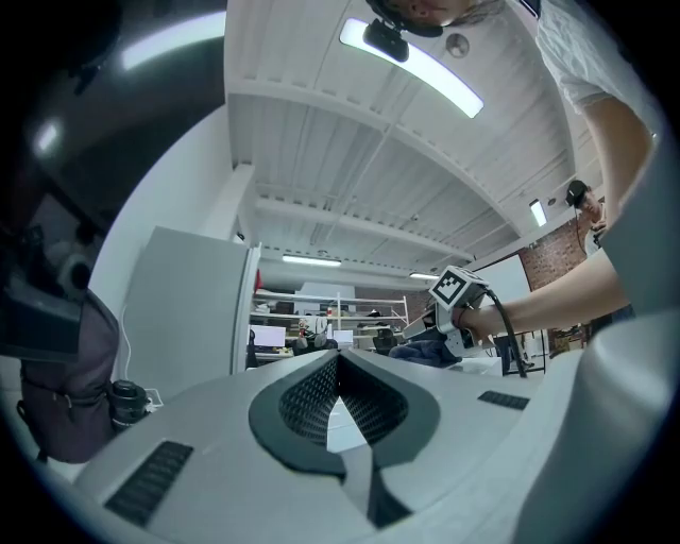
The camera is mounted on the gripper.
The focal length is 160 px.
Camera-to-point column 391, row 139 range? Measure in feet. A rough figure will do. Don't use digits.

five feet

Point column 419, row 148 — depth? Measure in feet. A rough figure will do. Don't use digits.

four feet

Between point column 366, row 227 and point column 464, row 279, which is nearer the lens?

point column 464, row 279

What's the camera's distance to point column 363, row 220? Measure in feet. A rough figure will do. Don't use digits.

nine feet

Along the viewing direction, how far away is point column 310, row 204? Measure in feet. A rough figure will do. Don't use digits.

eight feet

